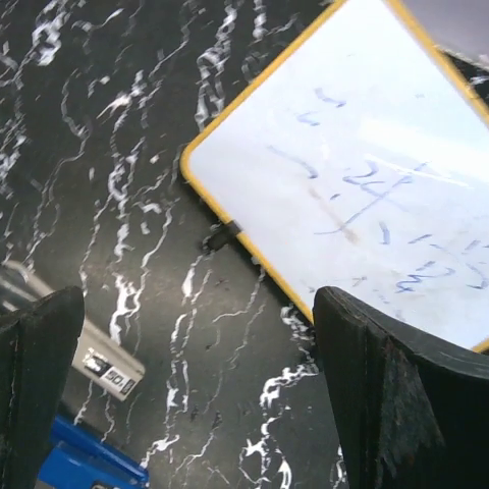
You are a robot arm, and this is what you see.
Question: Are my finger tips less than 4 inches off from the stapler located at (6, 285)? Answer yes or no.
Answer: no

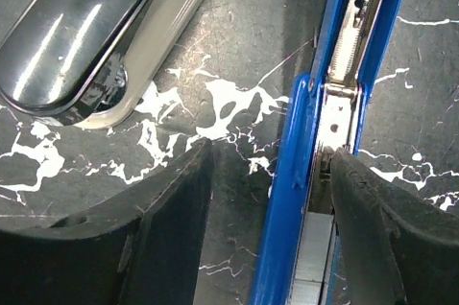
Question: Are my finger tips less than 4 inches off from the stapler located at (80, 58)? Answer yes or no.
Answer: yes

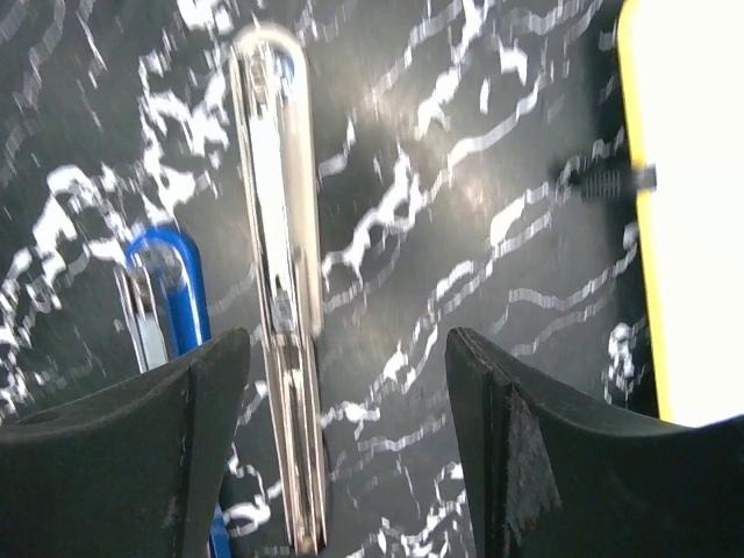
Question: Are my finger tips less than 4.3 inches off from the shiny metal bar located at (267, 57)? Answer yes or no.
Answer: no

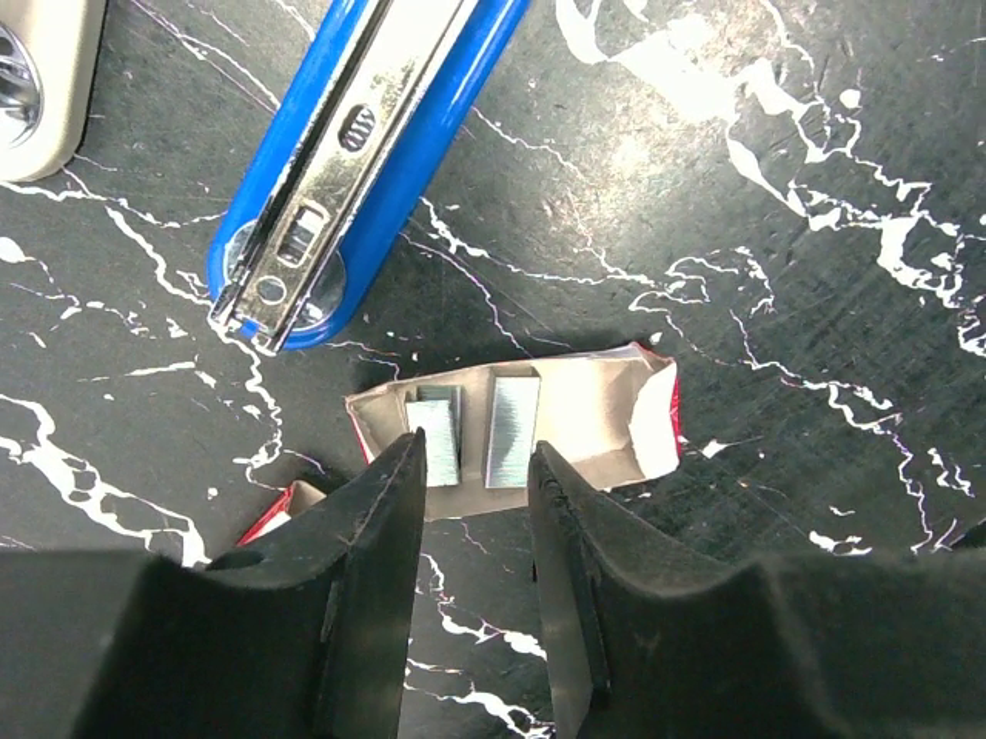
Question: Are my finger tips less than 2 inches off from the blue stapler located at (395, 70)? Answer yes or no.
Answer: no

